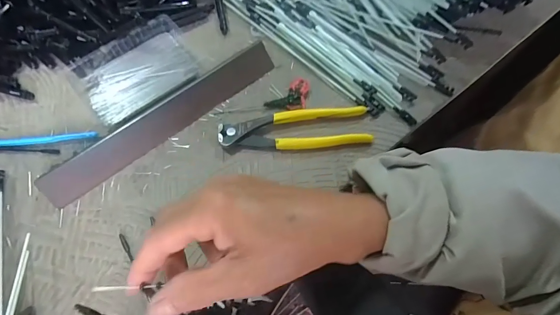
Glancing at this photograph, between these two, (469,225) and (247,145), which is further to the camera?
(247,145)

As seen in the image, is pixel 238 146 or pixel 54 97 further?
pixel 54 97

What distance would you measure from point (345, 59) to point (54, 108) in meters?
0.36

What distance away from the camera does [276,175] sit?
0.34 meters

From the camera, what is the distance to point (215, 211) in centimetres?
16.2

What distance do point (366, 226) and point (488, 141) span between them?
619mm

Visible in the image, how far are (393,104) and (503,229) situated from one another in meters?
0.21

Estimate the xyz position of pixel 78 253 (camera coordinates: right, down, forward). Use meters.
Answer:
(-0.193, 0.093, 0.304)

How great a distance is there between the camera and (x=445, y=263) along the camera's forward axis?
184 mm

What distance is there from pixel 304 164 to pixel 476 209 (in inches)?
7.23

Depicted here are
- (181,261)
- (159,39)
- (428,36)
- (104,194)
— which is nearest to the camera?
(181,261)

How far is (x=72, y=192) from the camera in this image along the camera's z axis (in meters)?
0.33

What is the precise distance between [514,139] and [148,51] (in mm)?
644

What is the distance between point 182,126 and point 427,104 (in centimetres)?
29.0

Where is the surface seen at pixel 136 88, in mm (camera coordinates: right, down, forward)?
(-171, -83, 379)

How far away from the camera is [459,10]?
356 millimetres

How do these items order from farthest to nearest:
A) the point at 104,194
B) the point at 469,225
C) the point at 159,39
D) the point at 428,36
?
1. the point at 159,39
2. the point at 428,36
3. the point at 104,194
4. the point at 469,225

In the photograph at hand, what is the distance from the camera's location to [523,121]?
0.60 m

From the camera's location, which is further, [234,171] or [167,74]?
[167,74]

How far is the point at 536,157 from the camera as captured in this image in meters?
0.22

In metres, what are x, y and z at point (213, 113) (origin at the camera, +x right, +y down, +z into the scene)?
(-0.078, -0.051, 0.370)

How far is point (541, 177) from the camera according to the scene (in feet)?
0.70

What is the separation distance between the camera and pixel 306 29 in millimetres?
411
